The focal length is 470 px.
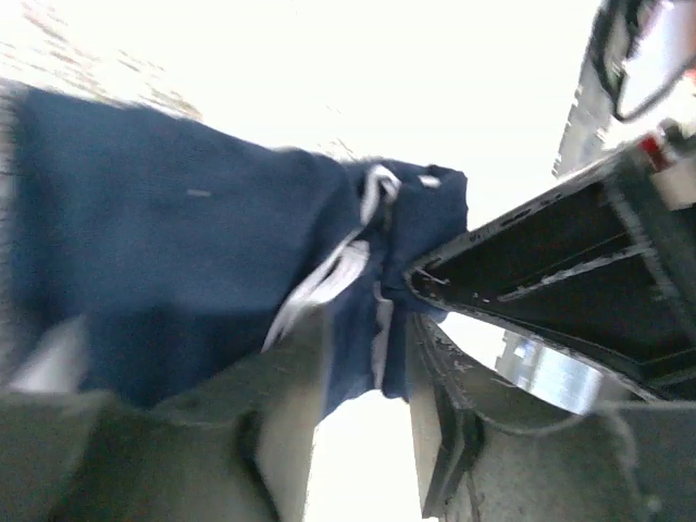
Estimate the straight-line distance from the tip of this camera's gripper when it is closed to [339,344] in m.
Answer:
0.015

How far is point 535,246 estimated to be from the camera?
0.140m

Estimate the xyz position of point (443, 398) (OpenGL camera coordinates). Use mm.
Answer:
(17, -25, -83)

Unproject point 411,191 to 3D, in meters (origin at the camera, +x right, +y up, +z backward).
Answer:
(0.022, 0.024, -0.161)

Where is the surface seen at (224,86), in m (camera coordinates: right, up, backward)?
(-0.030, 0.043, -0.116)

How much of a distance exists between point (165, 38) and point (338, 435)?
0.155 meters

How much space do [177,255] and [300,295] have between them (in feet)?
0.126

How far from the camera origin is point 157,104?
105 millimetres

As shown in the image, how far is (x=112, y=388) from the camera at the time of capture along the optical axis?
0.338 feet

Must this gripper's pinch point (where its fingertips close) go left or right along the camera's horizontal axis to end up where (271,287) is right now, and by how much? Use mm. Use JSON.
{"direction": "left", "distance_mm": 26}

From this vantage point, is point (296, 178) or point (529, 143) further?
point (529, 143)

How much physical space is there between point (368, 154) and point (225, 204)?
0.065 meters

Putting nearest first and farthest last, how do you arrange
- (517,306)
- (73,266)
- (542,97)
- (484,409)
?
(484,409) → (73,266) → (517,306) → (542,97)

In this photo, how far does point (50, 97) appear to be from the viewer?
0.291 feet

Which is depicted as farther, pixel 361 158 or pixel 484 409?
pixel 361 158

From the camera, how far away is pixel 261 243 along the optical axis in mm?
125

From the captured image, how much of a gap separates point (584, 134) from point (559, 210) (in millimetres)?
263

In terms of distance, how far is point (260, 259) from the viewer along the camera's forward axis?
0.410ft

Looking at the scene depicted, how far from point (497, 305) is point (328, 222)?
6.4 centimetres

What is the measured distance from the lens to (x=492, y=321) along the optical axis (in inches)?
6.12

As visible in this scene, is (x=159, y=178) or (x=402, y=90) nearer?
(x=159, y=178)

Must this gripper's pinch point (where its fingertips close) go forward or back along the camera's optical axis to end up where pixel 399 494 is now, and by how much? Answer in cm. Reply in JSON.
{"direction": "forward", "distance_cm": 10.7}

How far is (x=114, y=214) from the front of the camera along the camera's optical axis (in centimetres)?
9.8

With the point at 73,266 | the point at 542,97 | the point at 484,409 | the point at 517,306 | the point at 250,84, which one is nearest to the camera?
the point at 484,409

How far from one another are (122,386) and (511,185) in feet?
0.765

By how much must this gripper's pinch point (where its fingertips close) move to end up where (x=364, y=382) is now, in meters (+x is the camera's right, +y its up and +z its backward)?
(0.001, -0.026, -0.029)

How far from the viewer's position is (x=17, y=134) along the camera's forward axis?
0.088m
